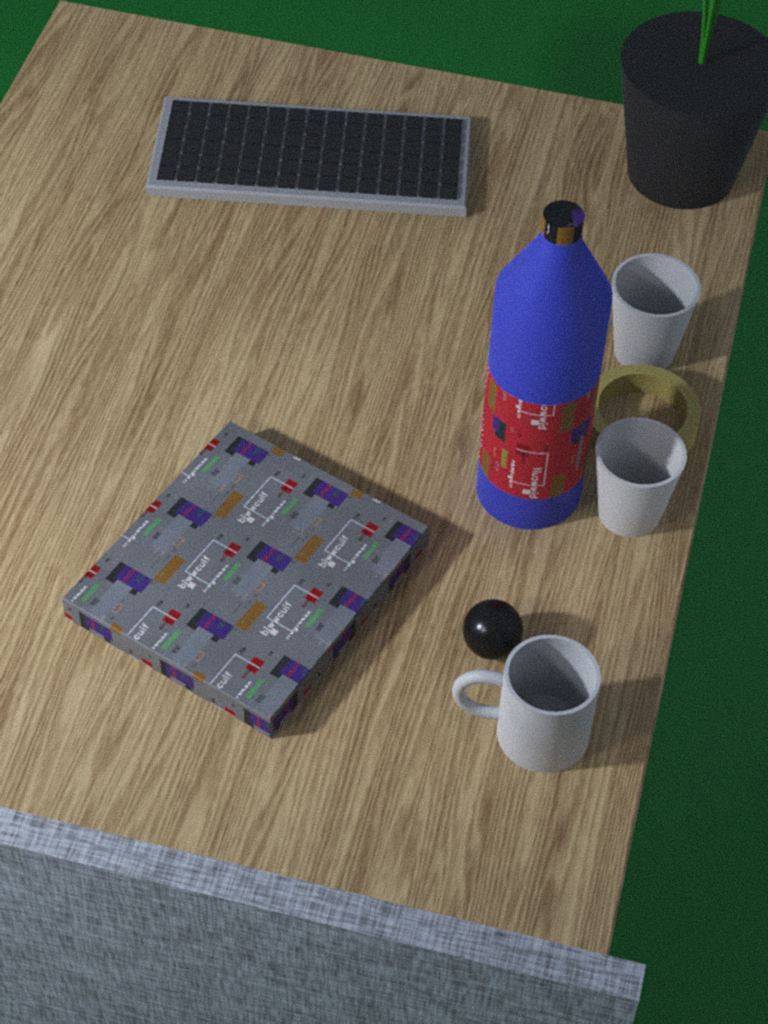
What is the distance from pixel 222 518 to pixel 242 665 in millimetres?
143

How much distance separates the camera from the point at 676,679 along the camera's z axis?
92.51 inches

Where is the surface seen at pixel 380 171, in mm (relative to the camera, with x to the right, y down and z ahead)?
(-3, -322, 1875)

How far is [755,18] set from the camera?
312.5 centimetres

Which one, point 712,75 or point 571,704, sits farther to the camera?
point 712,75

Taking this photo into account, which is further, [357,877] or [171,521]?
[171,521]

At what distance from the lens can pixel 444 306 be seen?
5.863 ft

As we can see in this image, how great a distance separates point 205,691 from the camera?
1.51m

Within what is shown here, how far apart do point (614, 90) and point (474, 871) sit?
1835 mm

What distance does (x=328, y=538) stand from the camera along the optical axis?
5.206ft

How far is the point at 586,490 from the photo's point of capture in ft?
5.44

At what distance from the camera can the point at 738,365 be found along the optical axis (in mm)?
2665

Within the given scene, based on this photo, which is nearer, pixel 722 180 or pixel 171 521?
pixel 171 521

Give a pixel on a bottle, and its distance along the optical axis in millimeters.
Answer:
(543, 375), 1484 millimeters

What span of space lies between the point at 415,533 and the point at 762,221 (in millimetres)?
1418

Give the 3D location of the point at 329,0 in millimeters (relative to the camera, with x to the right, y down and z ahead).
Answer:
(-86, -807, 3128)

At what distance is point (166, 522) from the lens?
1.59 m

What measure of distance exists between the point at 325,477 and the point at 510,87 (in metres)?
0.56
